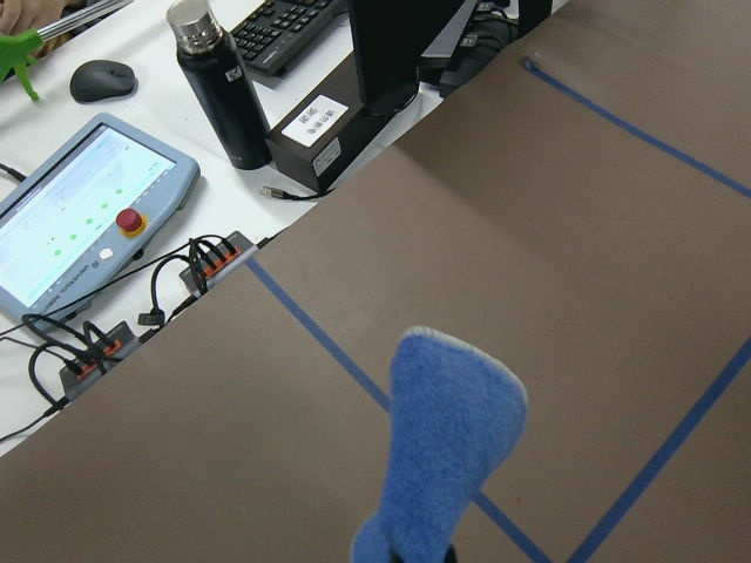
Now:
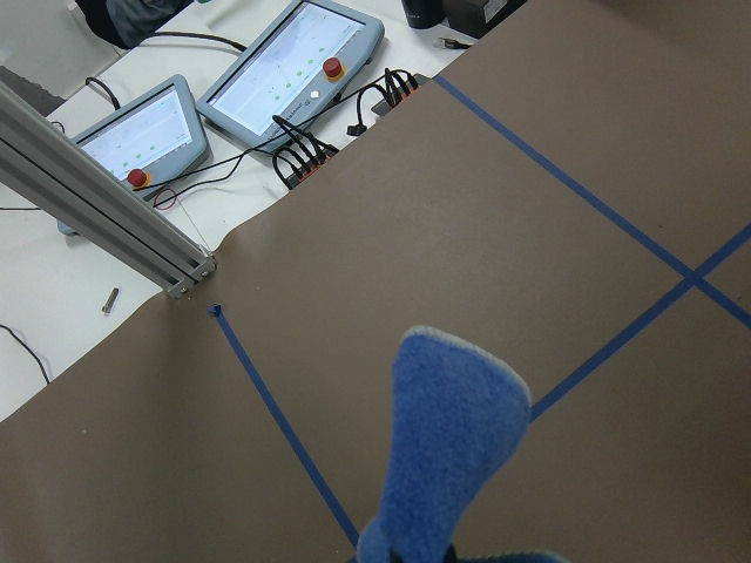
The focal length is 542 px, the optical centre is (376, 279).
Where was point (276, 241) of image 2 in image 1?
[18, 508]
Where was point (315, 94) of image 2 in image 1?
[106, 253]
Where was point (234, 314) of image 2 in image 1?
out of view
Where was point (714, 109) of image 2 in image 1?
[569, 333]
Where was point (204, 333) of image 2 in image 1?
out of view
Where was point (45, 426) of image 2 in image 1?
out of view
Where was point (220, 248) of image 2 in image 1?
out of view
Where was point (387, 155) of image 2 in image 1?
[183, 374]
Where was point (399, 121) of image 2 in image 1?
[201, 323]
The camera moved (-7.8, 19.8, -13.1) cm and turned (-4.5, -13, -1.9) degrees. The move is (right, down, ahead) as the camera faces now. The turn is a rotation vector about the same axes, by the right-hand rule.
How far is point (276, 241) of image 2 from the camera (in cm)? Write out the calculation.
Same point in image 1: (18, 508)
Lens distortion: small
Corrected for the turn = (18, 508) rotated by (4.5, 13, 1.9) degrees = (175, 429)
Parallax in y = 429 - 241 = 188 px
Pixels from centre = 429 - 279 = 150 px
Depth = (focal length * move down - pixels from centre * move ahead) / parallax = (542 * 19.8 - 150 * (-13.1)) / 188 = (10731.6 - (-1965)) / 188 = 12696.6 / 188 = 67.5 cm
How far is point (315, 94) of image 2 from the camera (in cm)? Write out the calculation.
Same point in image 1: (106, 253)
Lens distortion: small
Corrected for the turn = (106, 253) rotated by (4.5, 13, 1.9) degrees = (246, 207)
Parallax in y = 207 - 94 = 113 px
Pixels from centre = 207 - 279 = -72 px
Depth = (focal length * move down - pixels from centre * move ahead) / parallax = (542 * 19.8 - (-72) * (-13.1)) / 113 = (10731.6 - 943.2) / 113 = 9788.4 / 113 = 86.6 cm
